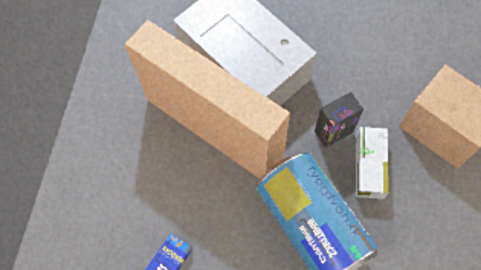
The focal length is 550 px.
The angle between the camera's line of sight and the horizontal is 68°.
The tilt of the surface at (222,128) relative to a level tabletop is 90°.
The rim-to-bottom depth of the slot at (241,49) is 0.4 cm.
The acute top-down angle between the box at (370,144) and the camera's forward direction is 8°.
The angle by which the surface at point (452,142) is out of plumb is 0°.
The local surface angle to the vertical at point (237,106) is 90°.
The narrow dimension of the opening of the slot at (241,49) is 4.2 cm.
